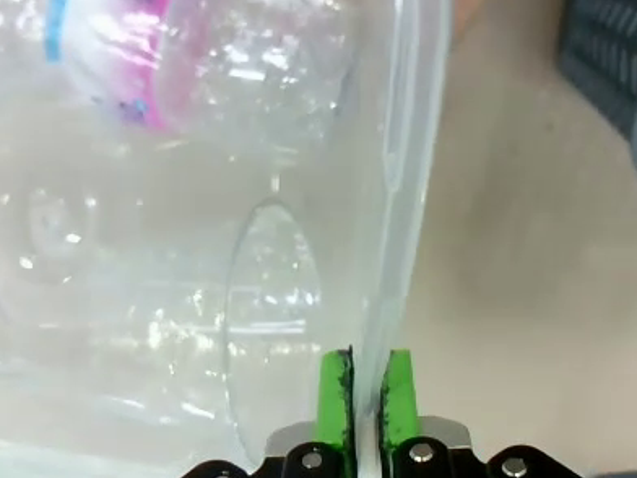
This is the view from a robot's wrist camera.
The surface at (17, 169) and the surface at (454, 282): which of them is farther from the lens?
(A) the surface at (17, 169)
(B) the surface at (454, 282)
=> B
From the camera's point of view, which is nearer: the surface at (602, 52) or the surface at (109, 127)?
(A) the surface at (602, 52)
(B) the surface at (109, 127)
=> A
Which is nearer to the camera, would you say: the surface at (324, 56) or the surface at (281, 317)?
(A) the surface at (281, 317)
(B) the surface at (324, 56)
=> B
Tell me how far into the scene the surface at (345, 184) sits, measured from the camera.
(A) 59.3 cm
(B) 6.6 cm
(C) 28.5 cm
(D) 13.7 cm
=> C
How far is it from the surface at (454, 282) over to the surface at (17, 169)?
(A) 15.3 cm
(B) 46.3 cm
(C) 26.6 cm
=> C
Distance from the surface at (324, 56) to the surface at (602, 52)?
(A) 12.6 cm
(B) 7.6 cm
(C) 20.8 cm
(D) 34.3 cm
=> A
